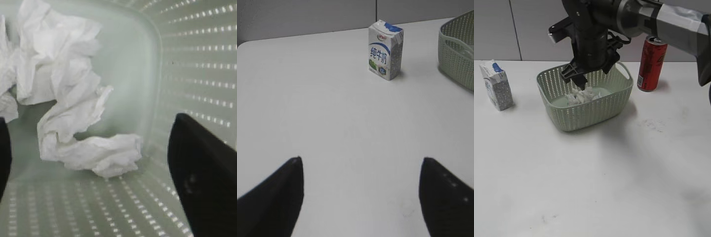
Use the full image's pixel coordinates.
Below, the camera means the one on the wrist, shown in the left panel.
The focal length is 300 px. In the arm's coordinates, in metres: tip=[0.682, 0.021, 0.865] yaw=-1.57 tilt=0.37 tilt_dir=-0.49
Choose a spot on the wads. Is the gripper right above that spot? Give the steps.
Wads: pixel (62, 89)
Where the gripper would land: (68, 104)
Gap right in the image ~ -0.004 m
Gap up in the image ~ 0.010 m
Image right, in the arm's axes = (cos(yaw), sin(yaw)) = (cos(-1.57), sin(-1.57)) = (0.001, -1.000)
Image up, in the arm's axes = (-sin(yaw), cos(yaw)) = (1.000, 0.001)
Move = gap right * image right + gap up * image up = -0.004 * (0.001, -1.000) + 0.010 * (1.000, 0.001) = (0.010, 0.004) m
New position = tip + move = (0.682, 0.021) + (0.010, 0.004) = (0.692, 0.025) m
Length of the move = sqrt(0.010**2 + 0.004**2) = 0.011 m
Lined up (within 0.02 m)? 0.011 < 0.02, so yes
